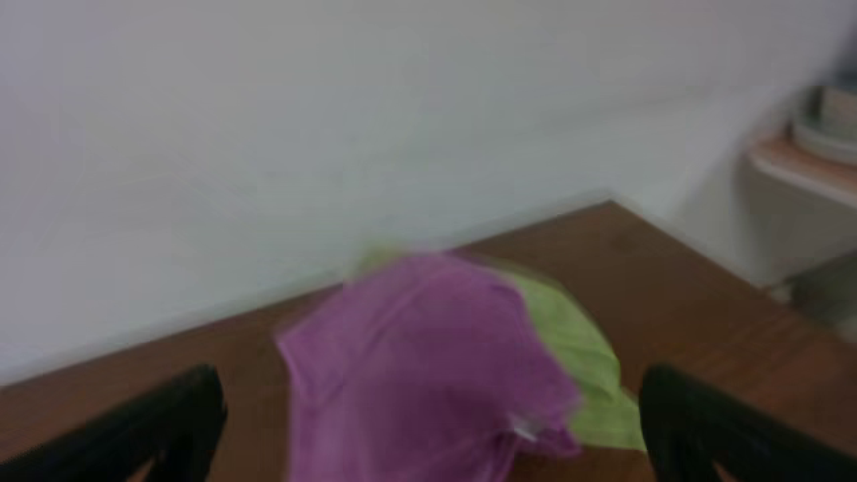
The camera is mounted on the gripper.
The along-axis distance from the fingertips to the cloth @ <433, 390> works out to 167mm.
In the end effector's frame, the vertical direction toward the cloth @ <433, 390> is down.
